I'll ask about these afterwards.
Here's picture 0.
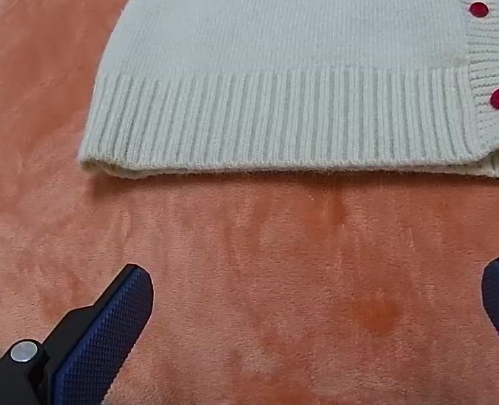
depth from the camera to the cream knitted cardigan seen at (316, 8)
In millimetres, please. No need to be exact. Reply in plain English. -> Looks like 219 mm.
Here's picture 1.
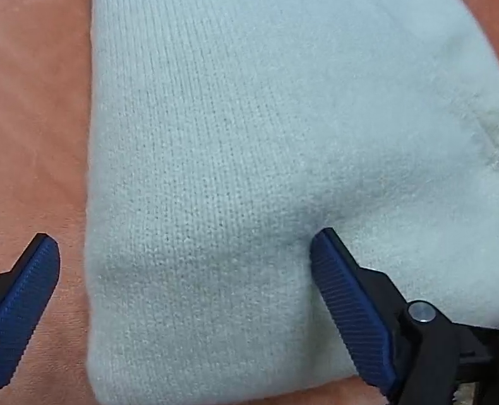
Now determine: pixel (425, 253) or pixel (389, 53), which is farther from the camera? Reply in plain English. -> Pixel (389, 53).
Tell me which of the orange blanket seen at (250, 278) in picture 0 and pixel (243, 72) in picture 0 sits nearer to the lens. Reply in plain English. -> the orange blanket seen at (250, 278) in picture 0
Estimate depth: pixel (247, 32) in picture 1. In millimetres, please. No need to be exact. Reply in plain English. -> I'd say 152 mm.
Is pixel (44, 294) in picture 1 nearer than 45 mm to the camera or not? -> no
